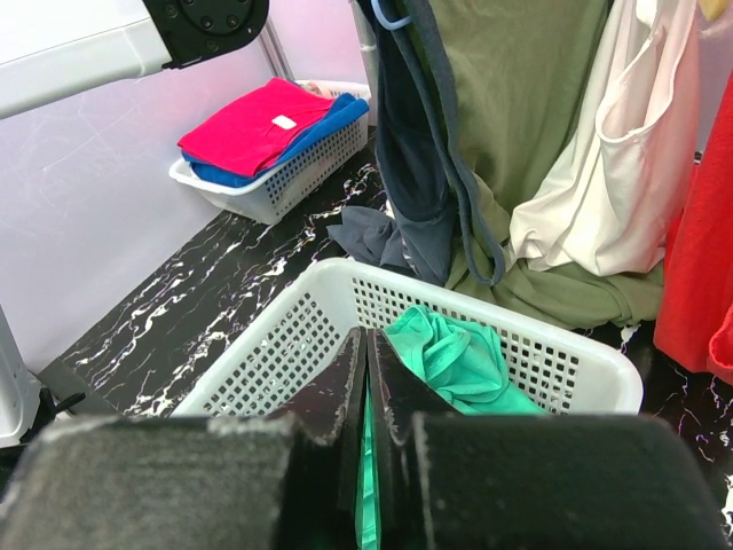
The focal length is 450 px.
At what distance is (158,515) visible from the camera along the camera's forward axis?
0.099 feet

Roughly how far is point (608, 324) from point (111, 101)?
0.800 meters

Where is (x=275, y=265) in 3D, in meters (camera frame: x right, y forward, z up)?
(-0.151, 0.709, 0.023)

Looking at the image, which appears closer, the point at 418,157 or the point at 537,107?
the point at 418,157

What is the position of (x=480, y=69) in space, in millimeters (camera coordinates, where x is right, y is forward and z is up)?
(78, 319, 151)

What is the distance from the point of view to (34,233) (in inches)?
27.05

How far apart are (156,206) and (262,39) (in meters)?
0.404

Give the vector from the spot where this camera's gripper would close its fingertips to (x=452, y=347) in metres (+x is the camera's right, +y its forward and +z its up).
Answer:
(0.068, 0.213, -0.035)

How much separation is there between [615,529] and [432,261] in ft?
1.335

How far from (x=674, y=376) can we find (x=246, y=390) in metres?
0.425

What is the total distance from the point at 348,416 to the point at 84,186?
0.811 m

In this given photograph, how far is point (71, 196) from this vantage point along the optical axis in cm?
71.4

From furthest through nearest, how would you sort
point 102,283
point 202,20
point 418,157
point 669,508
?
1. point 102,283
2. point 418,157
3. point 202,20
4. point 669,508

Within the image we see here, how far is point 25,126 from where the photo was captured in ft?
2.123

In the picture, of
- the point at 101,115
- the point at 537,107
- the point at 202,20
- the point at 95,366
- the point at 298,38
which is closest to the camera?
the point at 202,20

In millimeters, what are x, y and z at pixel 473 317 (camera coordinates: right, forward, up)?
(95, 415, -35)

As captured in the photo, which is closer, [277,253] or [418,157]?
[418,157]

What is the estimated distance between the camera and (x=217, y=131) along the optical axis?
80.4 centimetres

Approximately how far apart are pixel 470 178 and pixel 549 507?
336mm

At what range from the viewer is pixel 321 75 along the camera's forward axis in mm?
924

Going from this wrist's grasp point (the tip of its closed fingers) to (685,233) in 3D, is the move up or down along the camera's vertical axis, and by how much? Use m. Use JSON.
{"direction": "up", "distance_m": 0.051}

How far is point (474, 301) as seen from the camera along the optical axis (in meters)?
0.415

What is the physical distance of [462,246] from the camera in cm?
42.8

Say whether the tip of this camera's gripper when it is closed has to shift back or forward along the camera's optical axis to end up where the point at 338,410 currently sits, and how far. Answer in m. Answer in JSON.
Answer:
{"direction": "back", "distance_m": 0.065}

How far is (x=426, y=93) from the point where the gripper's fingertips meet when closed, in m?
0.206

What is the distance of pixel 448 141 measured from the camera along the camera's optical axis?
0.325 meters

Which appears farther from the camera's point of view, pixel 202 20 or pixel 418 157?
pixel 418 157
